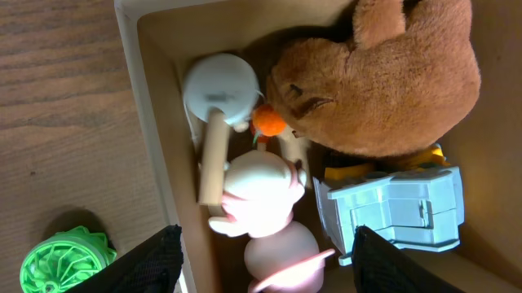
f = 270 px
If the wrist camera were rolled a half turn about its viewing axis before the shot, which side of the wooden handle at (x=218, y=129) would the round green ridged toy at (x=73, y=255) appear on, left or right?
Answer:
right
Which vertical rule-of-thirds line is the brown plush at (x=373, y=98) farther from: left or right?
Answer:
left
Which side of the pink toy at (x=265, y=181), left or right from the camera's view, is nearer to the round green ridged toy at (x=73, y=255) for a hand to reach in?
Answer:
left
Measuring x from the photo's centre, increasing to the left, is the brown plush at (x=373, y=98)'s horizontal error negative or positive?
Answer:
negative
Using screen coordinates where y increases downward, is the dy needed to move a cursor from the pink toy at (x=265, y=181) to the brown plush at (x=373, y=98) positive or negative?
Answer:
negative
